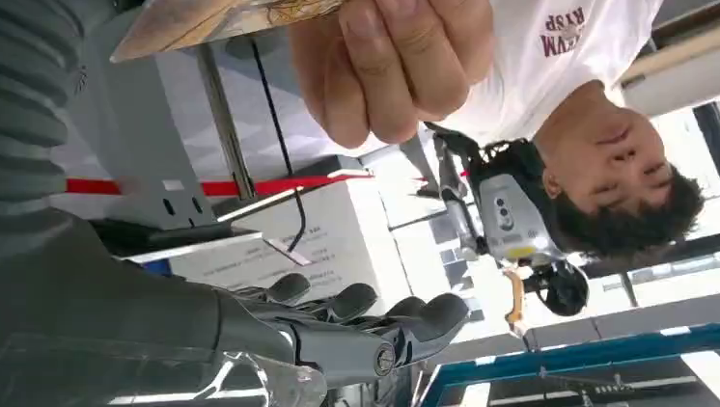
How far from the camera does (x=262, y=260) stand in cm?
605.6

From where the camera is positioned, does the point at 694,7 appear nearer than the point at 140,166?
No

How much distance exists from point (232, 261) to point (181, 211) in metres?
5.364

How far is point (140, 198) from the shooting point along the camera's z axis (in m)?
1.007

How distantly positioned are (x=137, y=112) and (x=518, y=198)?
1399mm

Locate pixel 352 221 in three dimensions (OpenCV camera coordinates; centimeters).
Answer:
(-10.1, 23.8, 554.7)

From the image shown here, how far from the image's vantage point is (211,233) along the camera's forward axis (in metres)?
1.113

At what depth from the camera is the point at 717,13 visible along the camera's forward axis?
6.991 feet

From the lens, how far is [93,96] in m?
1.043

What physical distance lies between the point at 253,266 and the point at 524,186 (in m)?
5.035

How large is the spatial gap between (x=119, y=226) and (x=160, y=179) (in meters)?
0.152

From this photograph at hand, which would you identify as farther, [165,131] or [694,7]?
[694,7]

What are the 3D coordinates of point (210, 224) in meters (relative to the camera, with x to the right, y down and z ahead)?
(-0.413, 0.058, 1.138)

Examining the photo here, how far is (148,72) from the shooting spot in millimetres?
1156

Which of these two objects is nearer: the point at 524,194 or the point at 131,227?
the point at 131,227

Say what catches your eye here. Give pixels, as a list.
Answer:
- card (233,4)

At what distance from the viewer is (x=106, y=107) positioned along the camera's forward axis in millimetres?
1025

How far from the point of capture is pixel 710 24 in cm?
215.0
